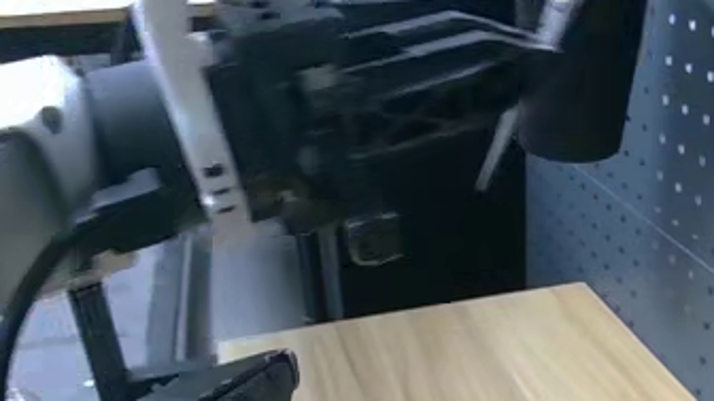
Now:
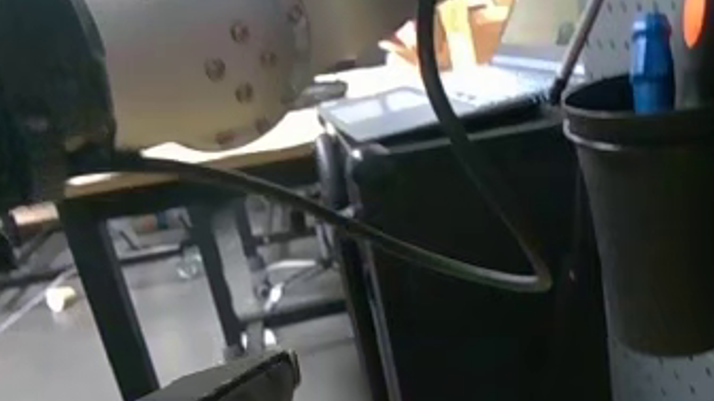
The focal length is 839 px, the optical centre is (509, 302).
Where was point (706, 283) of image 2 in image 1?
[609, 102]
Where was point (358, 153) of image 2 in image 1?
hidden
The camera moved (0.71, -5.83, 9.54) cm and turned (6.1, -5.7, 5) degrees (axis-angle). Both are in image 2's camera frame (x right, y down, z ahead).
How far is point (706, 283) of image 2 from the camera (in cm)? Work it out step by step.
Match in image 1: (609, 102)
Lens distortion: small
Without the rotation = (609, 102) rotated by (-6.1, 5.7, -5) degrees = (678, 180)
Shift in y = 180 − 283 = -103 px
Pixels from centre = 180 − 302 = -122 px
Depth = (focal length × move down − pixels from centre × move ahead) ÷ shift = (839 × (-5.83) − (-122) × 9.54) ÷ (-103) = (-4891.37 − (-1163.88)) ÷ (-103) = -3727.49 ÷ (-103) = 36.2 cm
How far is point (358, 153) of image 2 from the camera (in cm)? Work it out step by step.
Match in image 1: hidden, so can't triangulate
Depth by eye ≈ 71.3 cm
